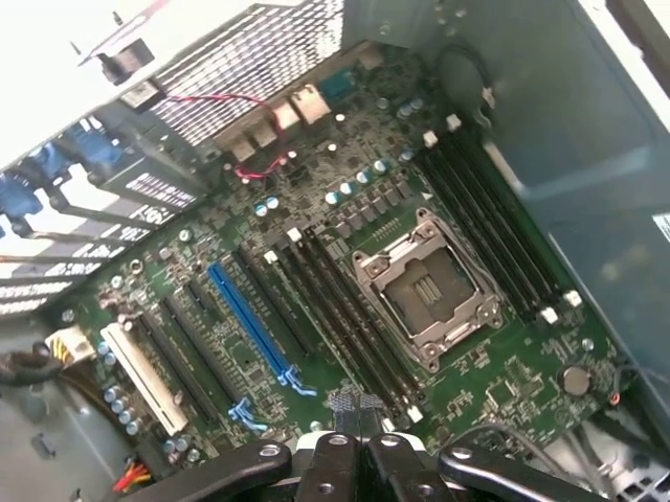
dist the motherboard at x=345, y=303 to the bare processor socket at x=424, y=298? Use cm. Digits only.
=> 5.6
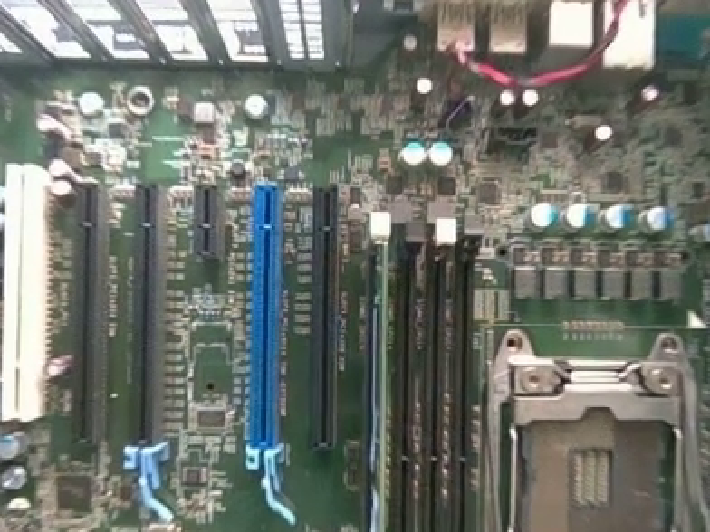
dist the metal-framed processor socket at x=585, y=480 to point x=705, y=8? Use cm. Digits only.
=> 16.8
